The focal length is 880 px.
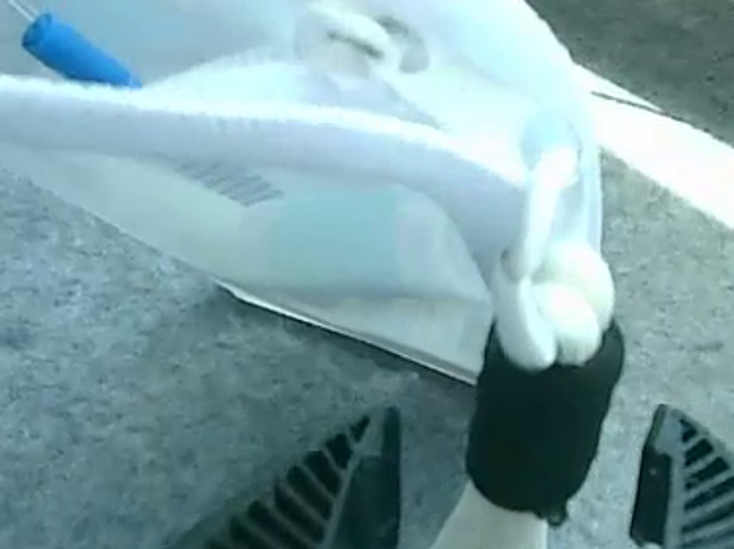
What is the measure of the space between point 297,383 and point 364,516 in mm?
169

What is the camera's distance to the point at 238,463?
0.866 ft

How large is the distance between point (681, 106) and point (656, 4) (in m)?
0.080

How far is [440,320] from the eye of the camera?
28.3cm

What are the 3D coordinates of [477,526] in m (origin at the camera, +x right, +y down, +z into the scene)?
(0.015, 0.035, 0.123)

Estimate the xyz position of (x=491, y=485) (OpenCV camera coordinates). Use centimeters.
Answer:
(1.7, 2.8, 11.8)

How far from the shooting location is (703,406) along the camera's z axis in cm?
27.0

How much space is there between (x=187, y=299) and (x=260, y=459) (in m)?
0.069

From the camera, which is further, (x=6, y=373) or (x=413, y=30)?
(x=6, y=373)

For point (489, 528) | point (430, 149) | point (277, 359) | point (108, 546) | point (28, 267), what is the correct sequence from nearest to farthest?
point (430, 149) < point (489, 528) < point (108, 546) < point (277, 359) < point (28, 267)

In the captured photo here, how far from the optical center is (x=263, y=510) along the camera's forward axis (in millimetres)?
106

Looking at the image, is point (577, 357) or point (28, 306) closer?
point (577, 357)

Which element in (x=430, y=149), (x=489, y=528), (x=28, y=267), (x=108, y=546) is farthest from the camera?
(x=28, y=267)

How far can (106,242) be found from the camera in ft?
1.069

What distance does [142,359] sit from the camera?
0.290 metres

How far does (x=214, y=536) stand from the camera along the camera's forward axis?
102mm

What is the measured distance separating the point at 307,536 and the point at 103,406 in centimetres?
19.0

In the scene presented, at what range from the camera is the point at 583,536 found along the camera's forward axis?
0.799ft

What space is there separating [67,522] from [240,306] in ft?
0.278

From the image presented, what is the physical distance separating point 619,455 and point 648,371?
1.35 inches

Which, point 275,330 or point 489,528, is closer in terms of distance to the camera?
point 489,528

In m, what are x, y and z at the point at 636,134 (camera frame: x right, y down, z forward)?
(0.112, -0.059, 0.358)

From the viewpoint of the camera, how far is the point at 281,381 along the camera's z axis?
28.3cm
